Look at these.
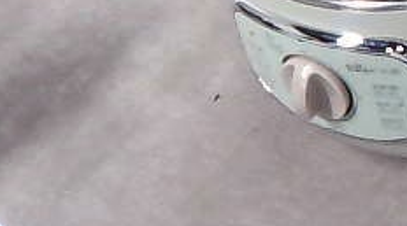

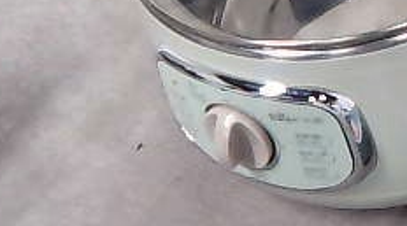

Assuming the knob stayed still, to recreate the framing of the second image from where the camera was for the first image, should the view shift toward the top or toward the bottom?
toward the top
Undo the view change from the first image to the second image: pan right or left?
left
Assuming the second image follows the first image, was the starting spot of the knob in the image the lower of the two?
no
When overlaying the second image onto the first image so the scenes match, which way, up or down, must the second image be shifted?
up
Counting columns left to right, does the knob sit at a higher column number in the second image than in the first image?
no
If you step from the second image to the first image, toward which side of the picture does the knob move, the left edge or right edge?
right edge
